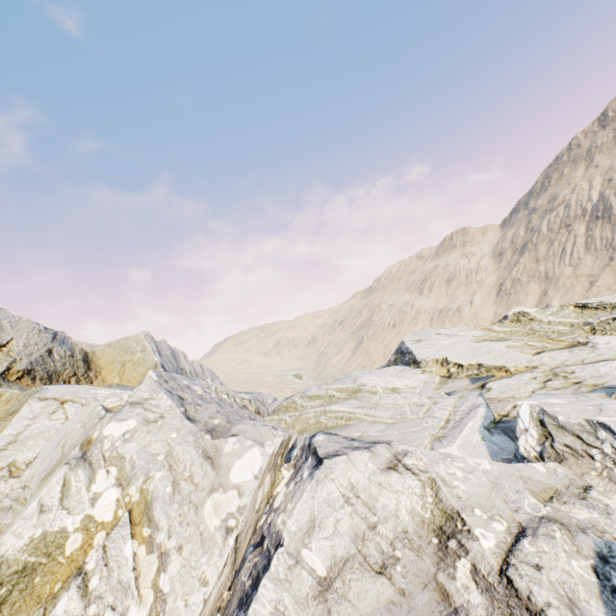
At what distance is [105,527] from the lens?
226 inches

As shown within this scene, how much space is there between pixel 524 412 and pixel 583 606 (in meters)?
3.53

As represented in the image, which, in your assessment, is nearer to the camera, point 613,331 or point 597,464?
point 597,464

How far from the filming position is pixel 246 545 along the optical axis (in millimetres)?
6055

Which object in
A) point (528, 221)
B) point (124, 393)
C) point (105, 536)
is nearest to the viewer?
point (105, 536)

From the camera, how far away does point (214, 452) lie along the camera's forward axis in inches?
257

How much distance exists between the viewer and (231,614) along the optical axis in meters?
4.94

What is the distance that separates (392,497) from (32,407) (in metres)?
12.0

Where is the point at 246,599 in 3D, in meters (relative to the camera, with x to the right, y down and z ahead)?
(-0.96, 4.58, 4.84)

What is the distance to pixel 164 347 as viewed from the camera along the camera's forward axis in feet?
62.3

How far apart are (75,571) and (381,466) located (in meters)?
5.59

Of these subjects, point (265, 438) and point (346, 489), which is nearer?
point (346, 489)

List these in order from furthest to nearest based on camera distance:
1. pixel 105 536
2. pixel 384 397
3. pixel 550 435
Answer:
pixel 384 397
pixel 550 435
pixel 105 536

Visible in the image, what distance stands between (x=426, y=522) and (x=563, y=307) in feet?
46.4

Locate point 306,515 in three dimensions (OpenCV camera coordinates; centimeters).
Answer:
(-3, 365, 541)

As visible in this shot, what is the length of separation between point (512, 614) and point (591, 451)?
3.45m

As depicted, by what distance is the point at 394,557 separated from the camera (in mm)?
4914

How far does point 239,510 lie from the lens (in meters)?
5.52

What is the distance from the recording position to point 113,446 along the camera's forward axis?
6.83 meters

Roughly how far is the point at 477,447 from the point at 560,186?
81491 mm

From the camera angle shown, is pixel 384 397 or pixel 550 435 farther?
pixel 384 397

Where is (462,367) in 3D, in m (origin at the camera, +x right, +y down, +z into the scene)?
(6.69, 2.56, 13.34)

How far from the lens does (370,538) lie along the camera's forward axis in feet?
16.8
